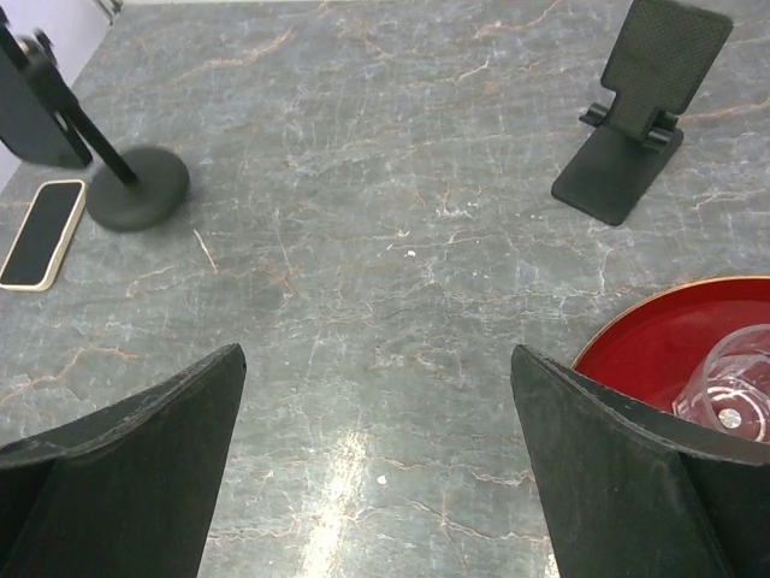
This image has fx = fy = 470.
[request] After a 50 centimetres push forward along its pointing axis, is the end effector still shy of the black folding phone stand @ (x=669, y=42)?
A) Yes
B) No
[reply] B
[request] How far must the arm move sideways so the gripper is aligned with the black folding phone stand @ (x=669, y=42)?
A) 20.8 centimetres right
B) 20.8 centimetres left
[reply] A
